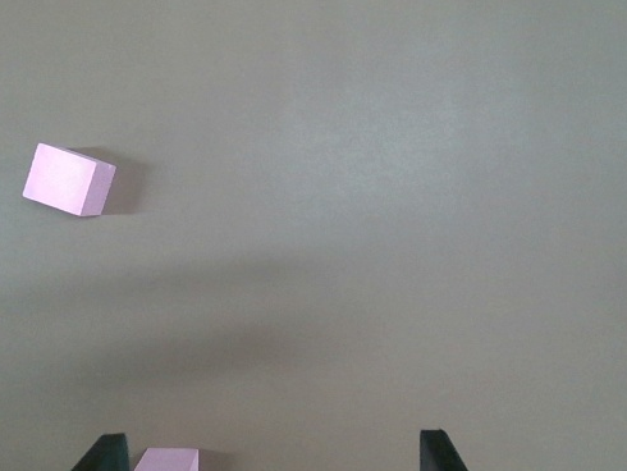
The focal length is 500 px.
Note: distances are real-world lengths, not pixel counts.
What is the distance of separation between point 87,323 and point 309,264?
10.71 inches

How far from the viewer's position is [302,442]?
595 millimetres

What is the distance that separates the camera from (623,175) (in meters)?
0.583

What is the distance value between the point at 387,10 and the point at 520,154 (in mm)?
223

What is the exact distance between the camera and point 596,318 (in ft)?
1.948

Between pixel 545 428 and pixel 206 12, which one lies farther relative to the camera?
pixel 545 428

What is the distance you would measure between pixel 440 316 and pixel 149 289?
347mm

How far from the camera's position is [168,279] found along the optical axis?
57.8 centimetres

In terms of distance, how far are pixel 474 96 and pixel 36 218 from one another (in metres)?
0.524

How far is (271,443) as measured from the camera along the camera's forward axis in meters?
0.594

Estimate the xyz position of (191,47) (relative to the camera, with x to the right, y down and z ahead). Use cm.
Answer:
(-13.7, -21.0, 56.3)

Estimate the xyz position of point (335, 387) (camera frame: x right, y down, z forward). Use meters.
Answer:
(0.027, 0.184, 0.592)

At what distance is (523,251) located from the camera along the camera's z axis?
1.925 ft

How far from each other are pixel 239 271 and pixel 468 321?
0.280m

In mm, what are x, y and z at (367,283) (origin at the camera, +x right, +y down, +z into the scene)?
(64, 57, 585)

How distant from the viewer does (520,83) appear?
22.60 inches

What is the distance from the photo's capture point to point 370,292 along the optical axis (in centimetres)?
58.5

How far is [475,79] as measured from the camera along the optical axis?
573mm

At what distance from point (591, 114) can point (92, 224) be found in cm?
59.2

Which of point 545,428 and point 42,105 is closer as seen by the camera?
point 42,105
